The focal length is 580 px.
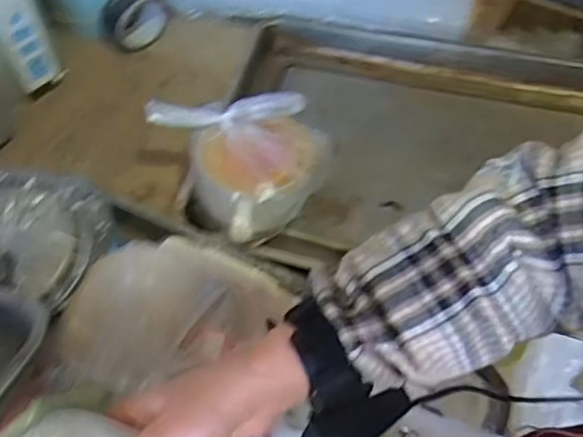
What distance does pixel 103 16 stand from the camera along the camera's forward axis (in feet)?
2.89

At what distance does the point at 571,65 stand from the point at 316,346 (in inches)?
24.00

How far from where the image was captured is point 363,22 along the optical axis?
2.755 ft

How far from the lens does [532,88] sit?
81.5 cm

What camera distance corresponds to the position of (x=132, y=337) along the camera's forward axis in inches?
20.09

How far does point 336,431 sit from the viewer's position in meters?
0.35

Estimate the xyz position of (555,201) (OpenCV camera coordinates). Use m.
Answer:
(0.147, -0.010, 0.337)

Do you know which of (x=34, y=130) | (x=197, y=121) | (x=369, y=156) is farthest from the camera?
(x=34, y=130)

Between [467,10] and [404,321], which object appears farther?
[467,10]

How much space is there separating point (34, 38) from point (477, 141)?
61.1 centimetres

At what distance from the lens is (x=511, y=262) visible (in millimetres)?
353

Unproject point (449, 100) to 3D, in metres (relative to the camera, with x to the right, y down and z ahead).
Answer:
(0.215, -0.163, 0.816)

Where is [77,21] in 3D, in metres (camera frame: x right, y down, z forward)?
(-0.335, -0.309, 0.885)

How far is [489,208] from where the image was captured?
35.1 cm

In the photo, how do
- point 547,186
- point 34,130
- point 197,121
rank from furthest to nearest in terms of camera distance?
point 34,130, point 197,121, point 547,186

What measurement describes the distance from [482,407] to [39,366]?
39.7 centimetres

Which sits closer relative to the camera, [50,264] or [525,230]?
[525,230]

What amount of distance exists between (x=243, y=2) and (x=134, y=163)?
0.30m

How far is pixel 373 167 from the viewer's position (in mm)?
770

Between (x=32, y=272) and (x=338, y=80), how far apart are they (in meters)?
0.51

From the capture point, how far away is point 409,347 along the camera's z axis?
357 mm

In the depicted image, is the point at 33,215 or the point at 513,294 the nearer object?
the point at 513,294

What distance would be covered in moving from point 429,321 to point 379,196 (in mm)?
411
